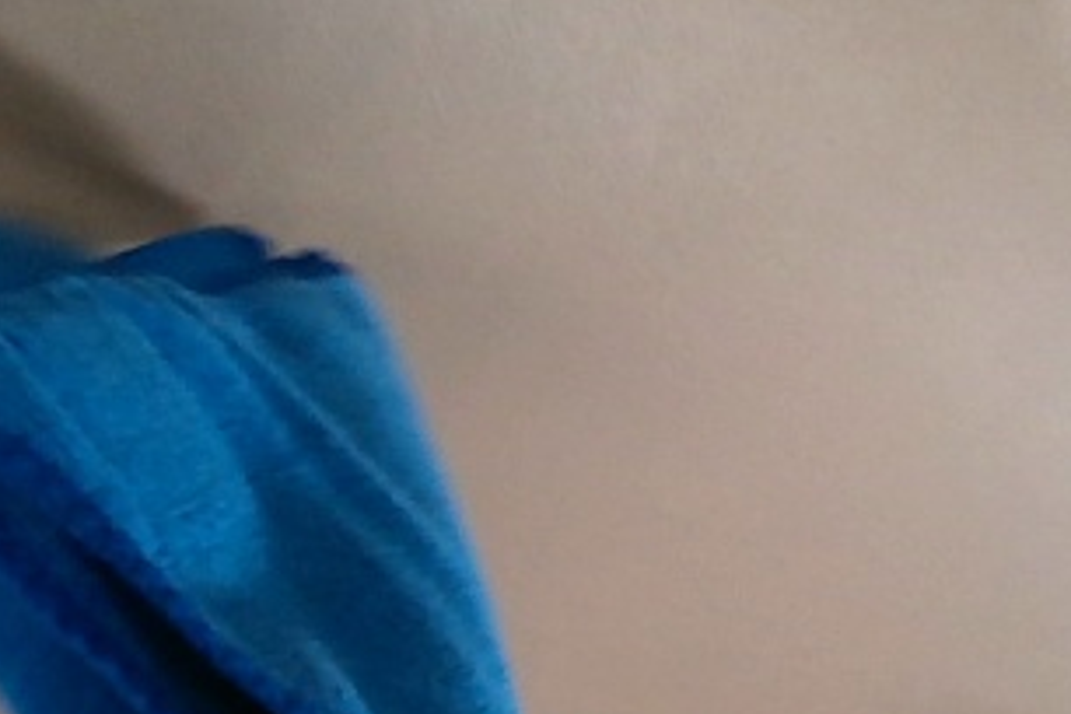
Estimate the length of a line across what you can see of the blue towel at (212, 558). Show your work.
Real size ≈ 7.2 cm
Edges: (8, 704), (416, 414)
Size in pixels = sqrt((416 - 8)^2 + (704 - 414)^2) = 501 px
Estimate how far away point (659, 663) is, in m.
0.64
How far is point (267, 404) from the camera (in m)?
0.19
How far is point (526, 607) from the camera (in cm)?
57.1
